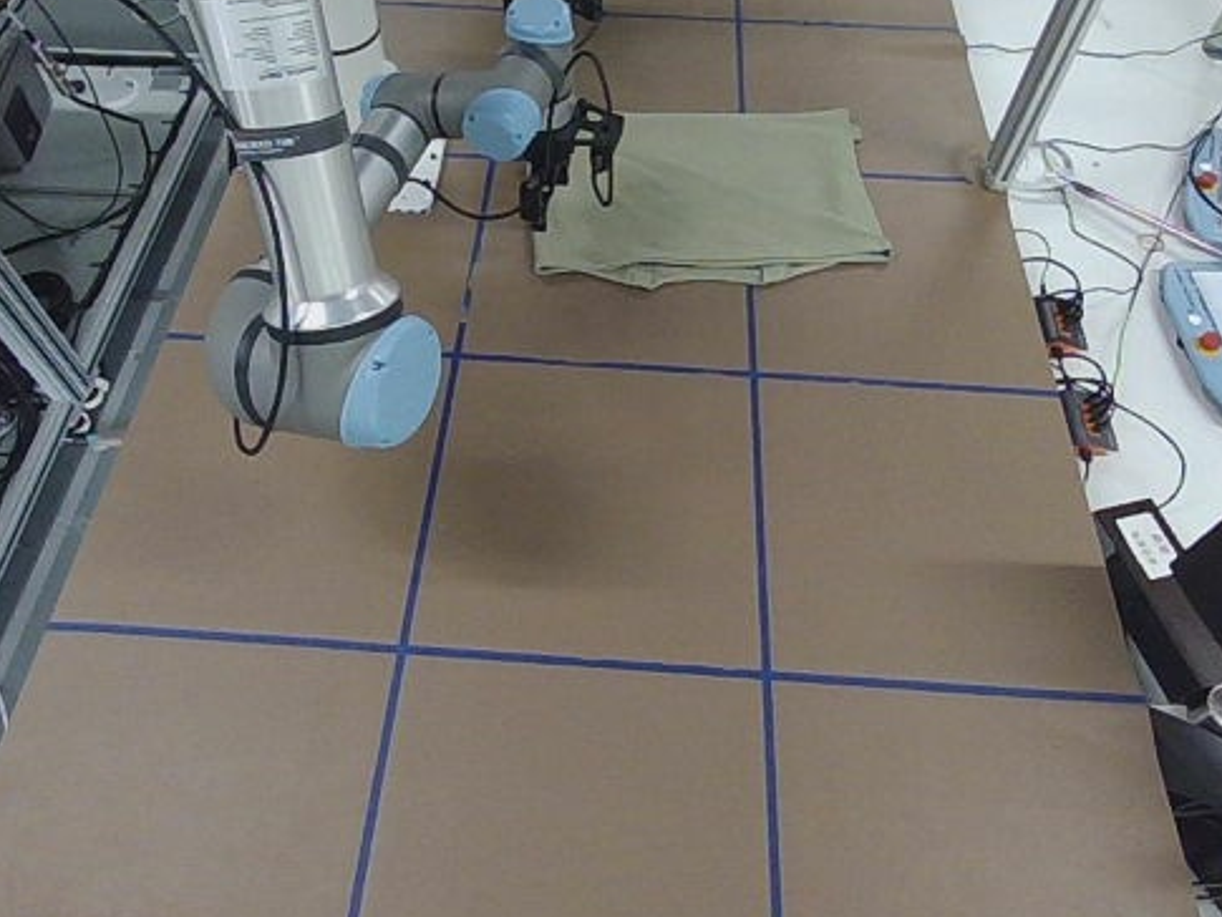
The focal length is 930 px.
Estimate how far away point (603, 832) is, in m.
0.916
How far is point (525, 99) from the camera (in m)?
1.007
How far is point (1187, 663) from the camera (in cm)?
106.4
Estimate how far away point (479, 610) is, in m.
1.048
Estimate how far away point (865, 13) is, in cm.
171.6
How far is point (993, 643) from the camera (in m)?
1.029
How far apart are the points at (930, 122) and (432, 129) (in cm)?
89.4
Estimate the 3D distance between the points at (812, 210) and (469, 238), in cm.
51.8
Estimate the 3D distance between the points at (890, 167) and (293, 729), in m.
1.171
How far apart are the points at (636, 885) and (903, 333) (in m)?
0.779
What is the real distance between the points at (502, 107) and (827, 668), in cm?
70.0
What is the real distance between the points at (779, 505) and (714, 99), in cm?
76.9
